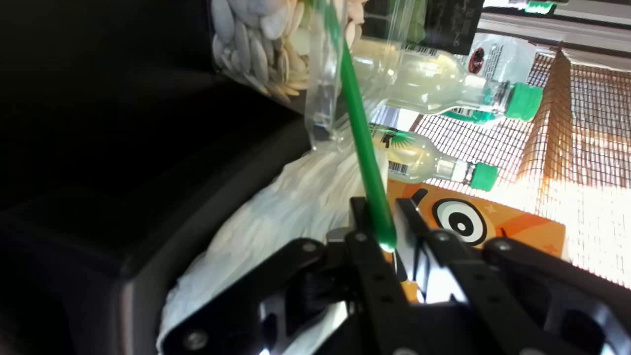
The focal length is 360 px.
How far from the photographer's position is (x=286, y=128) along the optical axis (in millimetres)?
197

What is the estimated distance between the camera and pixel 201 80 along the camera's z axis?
0.163 m

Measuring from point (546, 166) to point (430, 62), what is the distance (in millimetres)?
1694

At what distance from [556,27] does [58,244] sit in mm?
2612

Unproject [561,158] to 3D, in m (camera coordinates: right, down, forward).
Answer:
(1.134, -0.104, 1.690)

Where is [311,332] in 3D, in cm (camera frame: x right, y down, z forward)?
(-0.2, 5.1, 12.2)

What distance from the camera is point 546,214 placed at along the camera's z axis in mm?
1510

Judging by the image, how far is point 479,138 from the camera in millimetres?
1764

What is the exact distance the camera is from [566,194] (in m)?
1.573

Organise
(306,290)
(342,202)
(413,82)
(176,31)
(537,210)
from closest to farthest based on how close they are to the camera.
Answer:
(306,290), (176,31), (342,202), (413,82), (537,210)

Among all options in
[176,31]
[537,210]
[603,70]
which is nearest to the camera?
[176,31]

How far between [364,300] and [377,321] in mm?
10

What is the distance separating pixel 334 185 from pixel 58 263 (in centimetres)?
13.1

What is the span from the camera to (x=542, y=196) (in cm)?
156.5

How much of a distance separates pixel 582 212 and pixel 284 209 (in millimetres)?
1760

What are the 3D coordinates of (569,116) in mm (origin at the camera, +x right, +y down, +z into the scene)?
(1285, -326, 1854)

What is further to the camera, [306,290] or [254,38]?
[254,38]

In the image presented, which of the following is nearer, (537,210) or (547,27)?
(537,210)

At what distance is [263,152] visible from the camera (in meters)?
0.178

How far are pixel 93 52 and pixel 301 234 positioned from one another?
0.336ft

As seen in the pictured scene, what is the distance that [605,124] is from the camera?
1820 mm

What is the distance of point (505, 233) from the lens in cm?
45.5

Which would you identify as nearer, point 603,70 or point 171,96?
point 171,96
